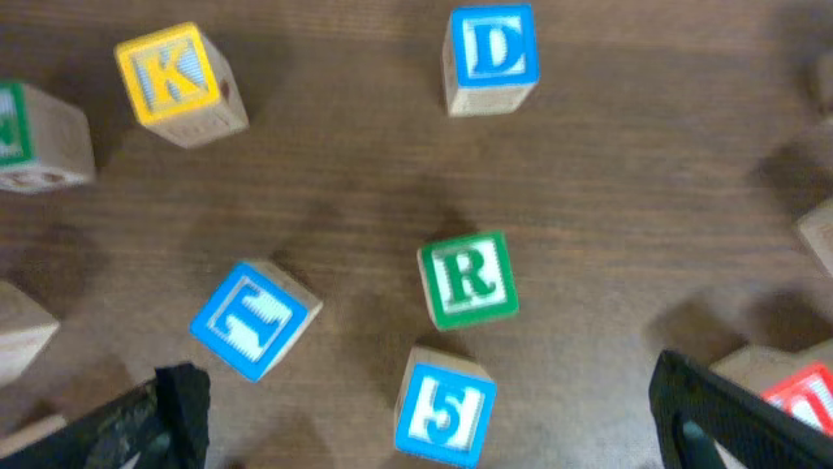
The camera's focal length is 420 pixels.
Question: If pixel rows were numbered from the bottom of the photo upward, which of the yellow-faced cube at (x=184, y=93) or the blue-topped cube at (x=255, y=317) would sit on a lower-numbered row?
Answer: the blue-topped cube

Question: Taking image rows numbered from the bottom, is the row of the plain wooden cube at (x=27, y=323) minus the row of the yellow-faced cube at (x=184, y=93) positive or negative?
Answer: negative

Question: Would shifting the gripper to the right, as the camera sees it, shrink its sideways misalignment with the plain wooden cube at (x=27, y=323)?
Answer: no

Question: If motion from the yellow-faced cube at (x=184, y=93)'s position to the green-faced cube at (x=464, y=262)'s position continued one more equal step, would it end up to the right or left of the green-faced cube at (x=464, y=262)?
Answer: right

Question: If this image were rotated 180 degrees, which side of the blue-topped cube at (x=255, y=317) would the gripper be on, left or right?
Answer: left

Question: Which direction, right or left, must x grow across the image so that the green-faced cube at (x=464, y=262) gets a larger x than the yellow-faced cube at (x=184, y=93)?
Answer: right

